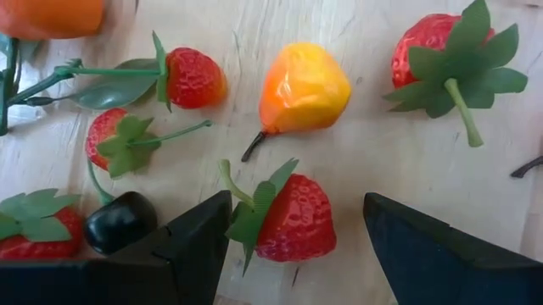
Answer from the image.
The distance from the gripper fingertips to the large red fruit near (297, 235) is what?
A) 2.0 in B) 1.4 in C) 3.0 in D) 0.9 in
D
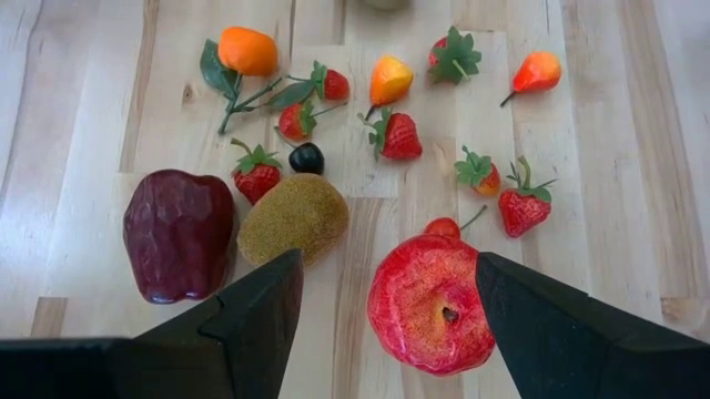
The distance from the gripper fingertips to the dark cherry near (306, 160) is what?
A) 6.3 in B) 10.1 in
A
